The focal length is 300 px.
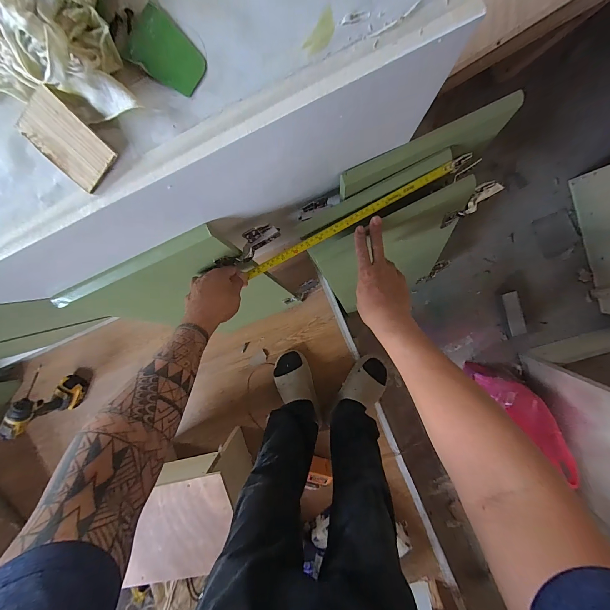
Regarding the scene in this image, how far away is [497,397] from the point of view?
0.89 m

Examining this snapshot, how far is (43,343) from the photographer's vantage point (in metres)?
1.04

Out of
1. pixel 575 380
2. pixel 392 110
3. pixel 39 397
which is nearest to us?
pixel 392 110

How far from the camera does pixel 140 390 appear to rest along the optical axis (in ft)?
1.11

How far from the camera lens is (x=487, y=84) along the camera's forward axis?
91.6cm

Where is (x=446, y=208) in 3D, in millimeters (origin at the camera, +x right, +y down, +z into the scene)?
(259, -177, 548)

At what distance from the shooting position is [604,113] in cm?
89.6

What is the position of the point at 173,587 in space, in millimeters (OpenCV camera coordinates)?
(-449, 966, 1021)

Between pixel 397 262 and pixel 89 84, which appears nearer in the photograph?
pixel 89 84

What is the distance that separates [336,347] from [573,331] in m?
0.84

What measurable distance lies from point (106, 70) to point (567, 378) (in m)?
1.16

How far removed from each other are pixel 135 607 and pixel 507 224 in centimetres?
195.0

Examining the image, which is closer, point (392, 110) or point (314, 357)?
point (392, 110)

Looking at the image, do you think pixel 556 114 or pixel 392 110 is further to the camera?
pixel 556 114

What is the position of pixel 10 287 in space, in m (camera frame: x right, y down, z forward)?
(-0.414, -0.024, 0.420)

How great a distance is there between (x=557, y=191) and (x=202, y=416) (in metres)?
1.46

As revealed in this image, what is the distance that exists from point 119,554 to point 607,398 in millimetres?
1012

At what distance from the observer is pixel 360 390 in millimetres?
1003

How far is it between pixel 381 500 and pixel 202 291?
52.4 cm

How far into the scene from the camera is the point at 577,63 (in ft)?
2.76

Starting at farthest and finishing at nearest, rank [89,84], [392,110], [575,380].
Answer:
[575,380], [392,110], [89,84]

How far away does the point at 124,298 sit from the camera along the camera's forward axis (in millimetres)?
1033

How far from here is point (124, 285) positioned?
3.362 feet
